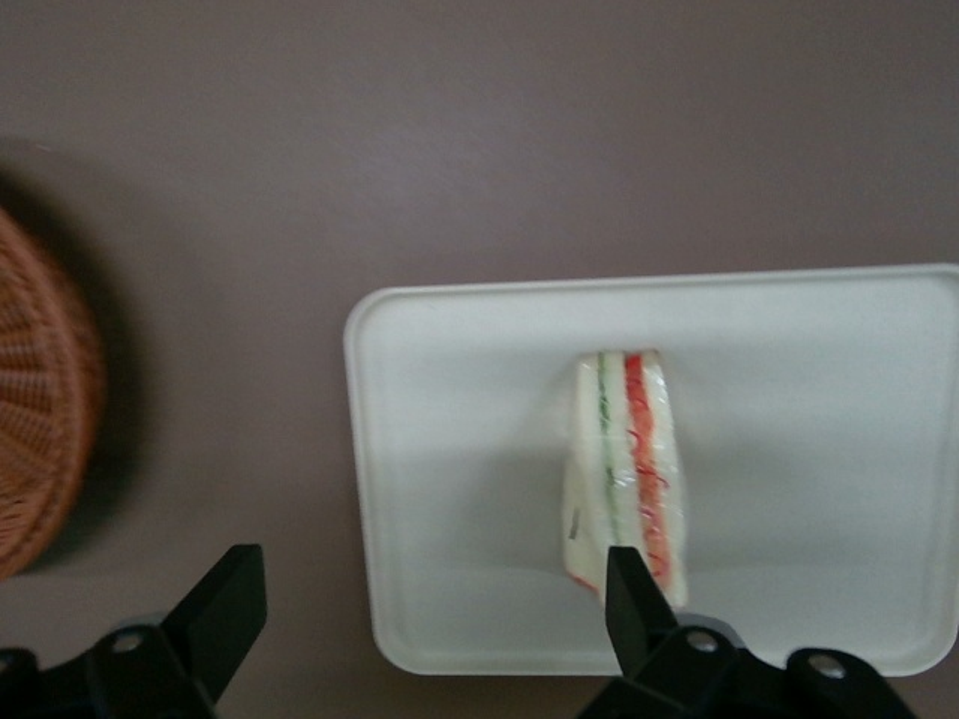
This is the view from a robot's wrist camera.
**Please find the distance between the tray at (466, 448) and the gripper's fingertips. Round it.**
21 centimeters

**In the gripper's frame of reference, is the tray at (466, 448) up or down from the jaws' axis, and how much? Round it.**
3 centimeters down

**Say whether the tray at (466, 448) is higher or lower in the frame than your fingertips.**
higher

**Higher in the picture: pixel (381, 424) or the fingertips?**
pixel (381, 424)

